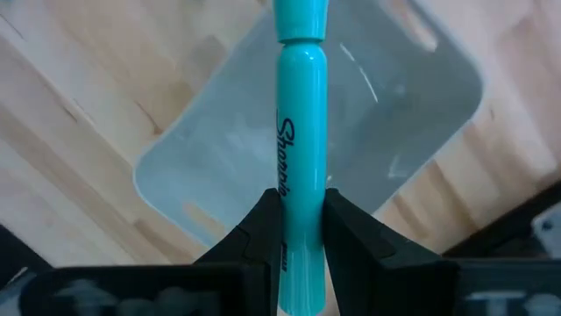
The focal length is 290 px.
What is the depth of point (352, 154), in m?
0.250
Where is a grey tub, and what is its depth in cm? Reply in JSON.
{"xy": [399, 104], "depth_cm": 23.8}
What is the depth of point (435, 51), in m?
0.232
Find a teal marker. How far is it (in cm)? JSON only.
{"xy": [296, 132], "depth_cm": 8.8}
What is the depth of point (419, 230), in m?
0.277
